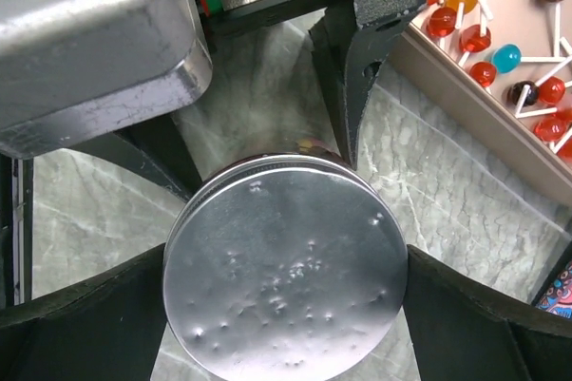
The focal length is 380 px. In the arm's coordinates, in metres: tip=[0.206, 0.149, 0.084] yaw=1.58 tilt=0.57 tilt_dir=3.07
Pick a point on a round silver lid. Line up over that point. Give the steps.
Round silver lid: at (286, 256)
Spot straight below the gripper: (285, 253)
Error right in the image: about 0.000 m
Error up in the image: about 0.011 m
Image right, in the arm's axes = (cos(yaw), sin(yaw)) = (cos(1.58), sin(1.58)) = (-0.009, 1.000)
Image up, in the arm's axes = (-sin(yaw), cos(yaw)) = (-1.000, -0.009)
Move = error right * image right + error up * image up = 0.000 * (-0.009, 1.000) + 0.011 * (-1.000, -0.009) = (-0.011, 0.000) m
Goal = tip + move = (0.206, 0.149) + (-0.011, 0.000) = (0.195, 0.149) m
Distance to move = sqrt((-0.011)^2 + 0.000^2) = 0.011 m
Lined up already (within 0.02 m)? 0.011 < 0.02, so yes
